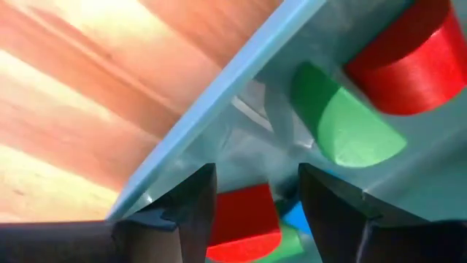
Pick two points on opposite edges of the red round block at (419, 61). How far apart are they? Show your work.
Real span ≈ 3.6 cm
Endpoints: (388, 27), (452, 97)
Span in the image = √((452 - 388)² + (97 - 27)²) = 95 px
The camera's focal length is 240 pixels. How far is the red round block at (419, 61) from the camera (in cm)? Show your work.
Distance = focal length × real span / span in the image = 240 × 3.6 / 95 = 9.1 cm
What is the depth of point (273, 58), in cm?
9.7
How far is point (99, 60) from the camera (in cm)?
9.0
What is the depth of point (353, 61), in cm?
9.9
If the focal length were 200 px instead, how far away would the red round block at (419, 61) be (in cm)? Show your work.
Distance = focal length × real span / span in the image = 200 × 3.6 / 95 = 7.6 cm
